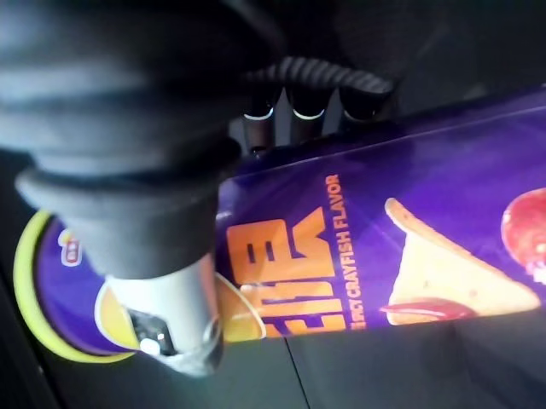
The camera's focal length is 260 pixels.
What's the camera's distance to the surface at (506, 146)? Answer in centimetres. Round it.
around 7 cm
Given 5 cm, is the surface at (170, 317) nearer the camera than that? Reply YES or NO.
NO
Which one is more in the foreground, the surface at (262, 275) or the surface at (408, 15)?
the surface at (408, 15)
Given 14 cm, is the surface at (49, 324) nearer the camera than that? Reply YES or NO.
YES
Can you measure the surface at (49, 324) to the surface at (248, 312)? Answer in centimetres. Round it.
around 7 cm
what depth is the surface at (445, 225) at
Answer in centimetres. Round it.
around 8 cm
Give me the direct distance from the surface at (262, 275) to the surface at (170, 317). Answer in centimetres. Round it.
around 3 cm
What's the camera depth reading for the surface at (248, 312)? Answer in centimetres. Round it.
around 9 cm
